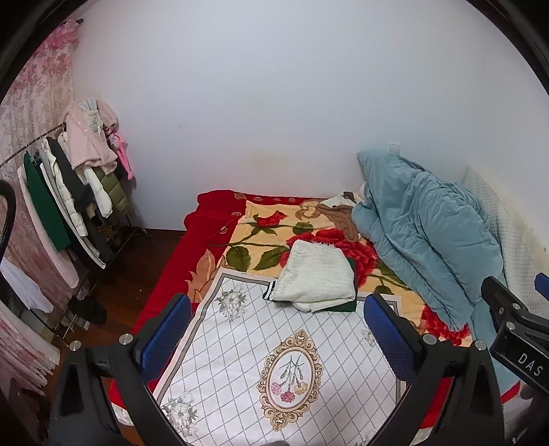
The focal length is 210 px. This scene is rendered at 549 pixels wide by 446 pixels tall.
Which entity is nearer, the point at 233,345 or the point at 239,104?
the point at 233,345

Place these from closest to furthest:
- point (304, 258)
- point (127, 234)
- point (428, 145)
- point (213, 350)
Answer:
point (213, 350) < point (304, 258) < point (428, 145) < point (127, 234)

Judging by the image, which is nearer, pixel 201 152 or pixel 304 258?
pixel 304 258

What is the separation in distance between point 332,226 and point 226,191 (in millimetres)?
745

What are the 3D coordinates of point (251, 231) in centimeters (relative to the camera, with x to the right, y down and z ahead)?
(-14.1, -0.3, 110.7)

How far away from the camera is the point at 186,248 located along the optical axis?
0.981 m

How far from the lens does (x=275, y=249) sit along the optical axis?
1002 millimetres

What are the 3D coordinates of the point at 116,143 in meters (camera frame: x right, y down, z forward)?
(-1.342, -0.731, 1.240)

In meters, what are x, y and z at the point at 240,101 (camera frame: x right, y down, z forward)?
(-0.228, -0.780, 1.062)

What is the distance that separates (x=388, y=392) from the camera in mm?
430

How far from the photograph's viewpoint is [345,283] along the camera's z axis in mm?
692

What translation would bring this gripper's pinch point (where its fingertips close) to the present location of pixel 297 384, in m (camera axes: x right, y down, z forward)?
(0.057, 0.422, 0.377)

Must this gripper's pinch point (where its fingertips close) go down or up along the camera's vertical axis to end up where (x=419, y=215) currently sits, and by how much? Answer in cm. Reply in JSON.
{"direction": "up", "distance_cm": 11.3}

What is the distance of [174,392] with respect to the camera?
0.467 meters

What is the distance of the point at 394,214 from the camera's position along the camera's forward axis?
913 millimetres

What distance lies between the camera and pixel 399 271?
32.38 inches

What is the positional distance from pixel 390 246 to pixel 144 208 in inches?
77.23

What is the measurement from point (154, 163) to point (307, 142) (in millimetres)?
1163

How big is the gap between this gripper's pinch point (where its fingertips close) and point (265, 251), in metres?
0.867

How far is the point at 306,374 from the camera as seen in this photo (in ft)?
1.743

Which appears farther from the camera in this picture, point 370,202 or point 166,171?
point 166,171

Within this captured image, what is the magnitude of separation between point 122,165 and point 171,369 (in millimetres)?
1638

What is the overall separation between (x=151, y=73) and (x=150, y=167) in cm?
76.0

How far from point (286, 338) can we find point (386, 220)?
2.349 ft

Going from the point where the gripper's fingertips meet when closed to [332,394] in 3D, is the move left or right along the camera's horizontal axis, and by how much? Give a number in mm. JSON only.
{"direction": "right", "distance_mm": 158}

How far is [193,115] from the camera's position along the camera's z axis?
3.717 feet

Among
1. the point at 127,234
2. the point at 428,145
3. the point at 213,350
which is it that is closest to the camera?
the point at 213,350
